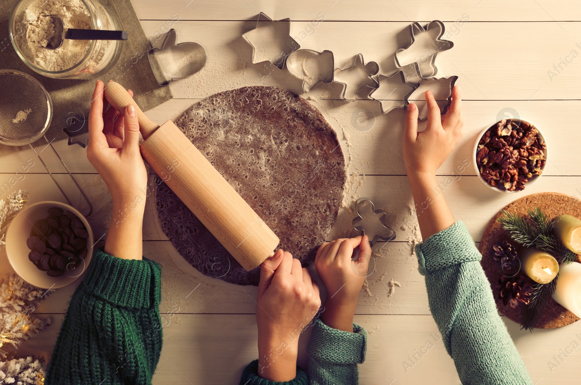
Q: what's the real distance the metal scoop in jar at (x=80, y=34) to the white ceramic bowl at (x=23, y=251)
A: approximately 11.7 inches
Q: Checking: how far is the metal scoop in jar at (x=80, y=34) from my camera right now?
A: approximately 19.2 inches
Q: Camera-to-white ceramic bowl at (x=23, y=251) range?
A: approximately 21.1 inches
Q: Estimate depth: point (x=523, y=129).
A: approximately 21.9 inches
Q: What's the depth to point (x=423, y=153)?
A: approximately 21.9 inches
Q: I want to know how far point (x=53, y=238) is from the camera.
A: approximately 21.0 inches
